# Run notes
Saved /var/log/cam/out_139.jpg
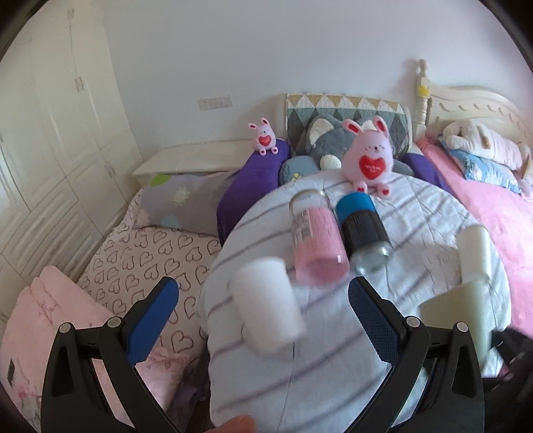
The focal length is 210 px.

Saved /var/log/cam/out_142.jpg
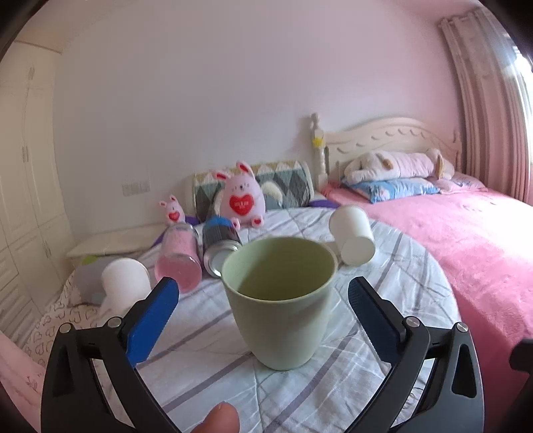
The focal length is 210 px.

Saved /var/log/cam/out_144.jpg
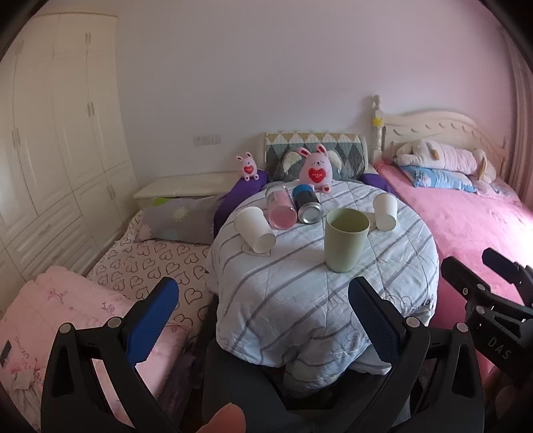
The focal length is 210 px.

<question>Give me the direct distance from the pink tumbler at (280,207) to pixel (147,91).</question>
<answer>Roughly 182.2 centimetres</answer>
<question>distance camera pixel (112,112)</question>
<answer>Roughly 142.0 centimetres</answer>
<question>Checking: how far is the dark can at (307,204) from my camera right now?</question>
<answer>Roughly 48.3 centimetres</answer>
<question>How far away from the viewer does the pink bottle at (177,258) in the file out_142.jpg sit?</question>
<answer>Roughly 25.5 centimetres</answer>
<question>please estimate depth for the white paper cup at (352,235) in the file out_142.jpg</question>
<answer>Roughly 26.6 centimetres</answer>
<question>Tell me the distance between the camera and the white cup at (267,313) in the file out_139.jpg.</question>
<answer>Roughly 18.2 centimetres</answer>
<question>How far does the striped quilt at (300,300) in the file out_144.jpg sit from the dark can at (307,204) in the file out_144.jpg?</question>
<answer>Roughly 24.1 centimetres</answer>
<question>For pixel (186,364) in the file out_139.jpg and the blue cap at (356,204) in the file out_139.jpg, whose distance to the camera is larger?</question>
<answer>Pixel (186,364) in the file out_139.jpg</answer>
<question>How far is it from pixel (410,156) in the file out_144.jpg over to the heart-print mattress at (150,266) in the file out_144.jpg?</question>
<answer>Roughly 175.9 centimetres</answer>
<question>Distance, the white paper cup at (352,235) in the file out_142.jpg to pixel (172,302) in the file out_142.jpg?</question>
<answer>Roughly 24.3 centimetres</answer>
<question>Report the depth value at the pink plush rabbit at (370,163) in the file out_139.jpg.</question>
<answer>Roughly 35.4 centimetres</answer>
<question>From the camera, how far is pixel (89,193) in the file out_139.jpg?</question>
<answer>Roughly 121.8 centimetres</answer>
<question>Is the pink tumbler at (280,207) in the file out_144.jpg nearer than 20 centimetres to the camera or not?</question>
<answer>No</answer>
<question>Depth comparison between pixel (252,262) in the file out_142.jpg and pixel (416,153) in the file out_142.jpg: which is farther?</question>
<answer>Pixel (416,153) in the file out_142.jpg</answer>
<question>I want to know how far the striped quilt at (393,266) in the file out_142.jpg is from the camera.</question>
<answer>Roughly 25.2 centimetres</answer>
